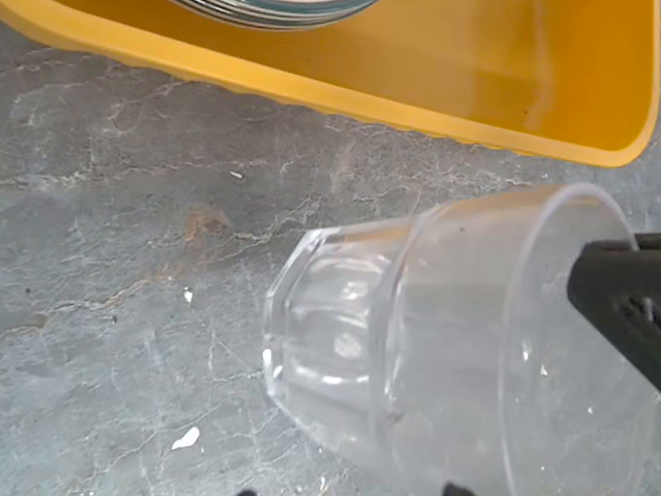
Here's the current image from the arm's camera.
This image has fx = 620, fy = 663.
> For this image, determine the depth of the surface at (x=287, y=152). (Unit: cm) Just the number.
28.9
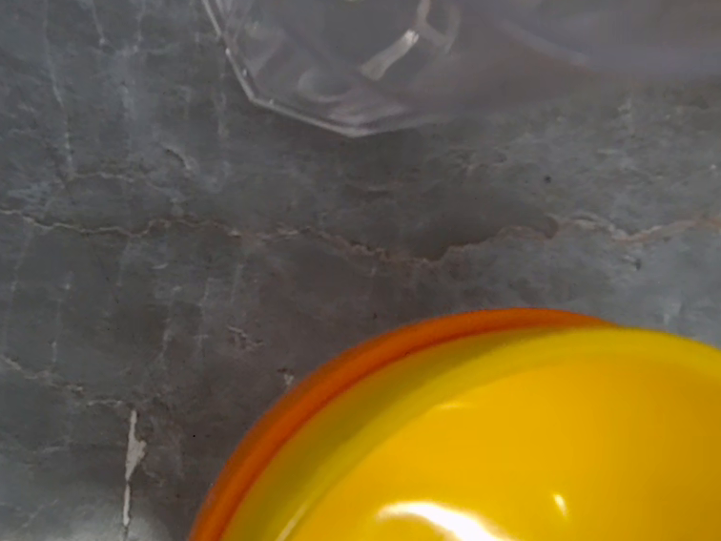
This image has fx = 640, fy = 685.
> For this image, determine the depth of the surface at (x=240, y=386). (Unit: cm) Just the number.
14.8
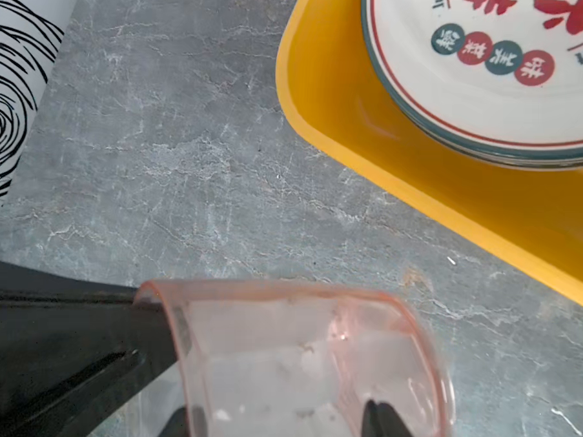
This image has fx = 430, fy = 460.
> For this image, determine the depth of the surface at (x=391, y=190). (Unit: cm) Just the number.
21.5
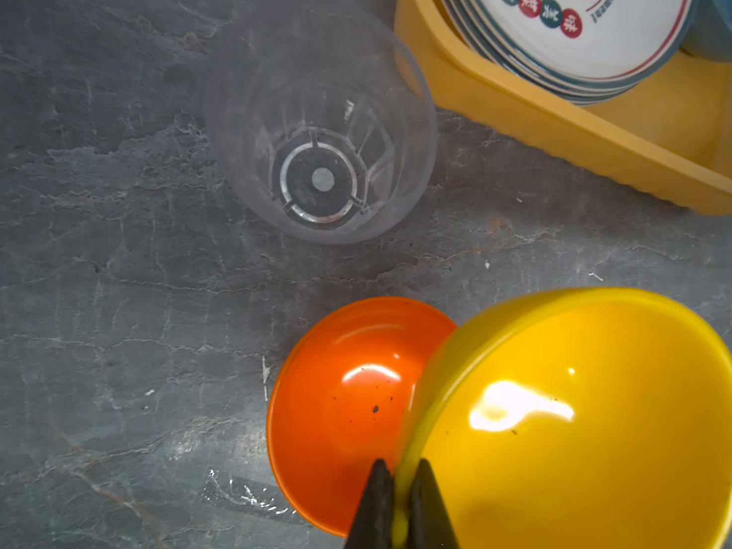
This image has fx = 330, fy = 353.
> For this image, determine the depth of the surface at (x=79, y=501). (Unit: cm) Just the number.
19.1
